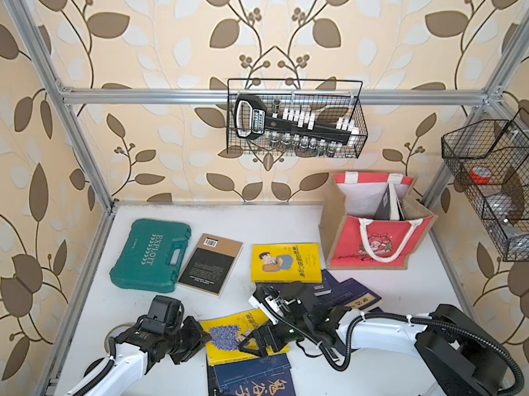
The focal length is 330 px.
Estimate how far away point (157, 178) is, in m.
1.177
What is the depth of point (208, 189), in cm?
120.8
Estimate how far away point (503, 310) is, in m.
0.886
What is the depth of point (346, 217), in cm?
86.8
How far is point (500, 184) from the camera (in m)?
0.842
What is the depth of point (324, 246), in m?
1.090
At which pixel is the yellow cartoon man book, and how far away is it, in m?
(271, 263), 1.024 m
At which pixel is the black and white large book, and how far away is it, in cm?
(391, 208), 92.3 cm
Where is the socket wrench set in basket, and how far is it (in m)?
(289, 132), 0.872 m
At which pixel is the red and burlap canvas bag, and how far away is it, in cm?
(374, 220), 86.6 cm
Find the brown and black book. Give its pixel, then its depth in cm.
(208, 271), 102.3 cm
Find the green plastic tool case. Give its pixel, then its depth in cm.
(151, 258), 100.8 cm
